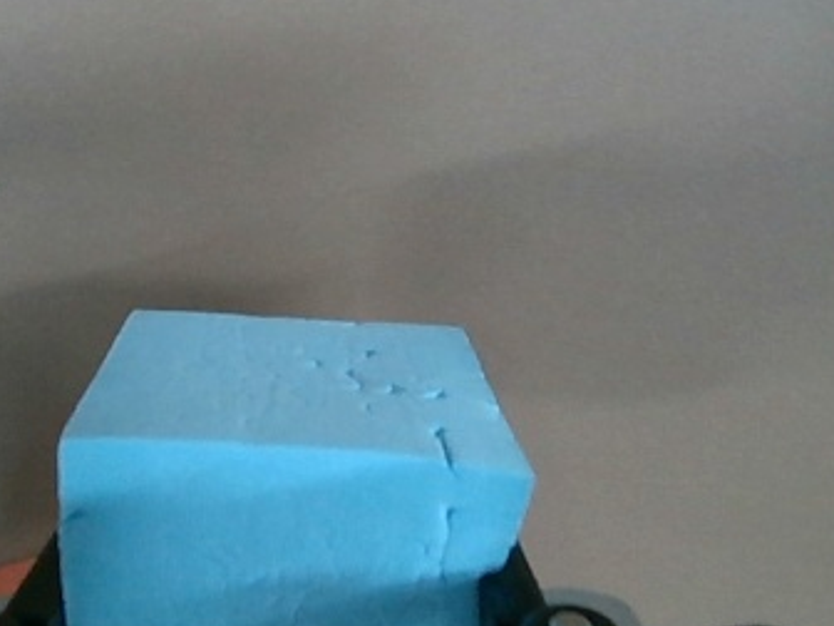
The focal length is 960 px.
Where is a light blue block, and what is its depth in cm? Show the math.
Pixel: (291, 493)
Endpoints: (60, 545), (510, 545)
Apparent size = 510 - 60 = 450 px
Physical size ≈ 5.7 cm
Distance from the camera = focal length · physical size / apparent size = 960 · 5.7 / 450 = 12.2 cm
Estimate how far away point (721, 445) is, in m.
0.272
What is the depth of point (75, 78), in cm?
25.5
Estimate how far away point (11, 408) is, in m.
0.277
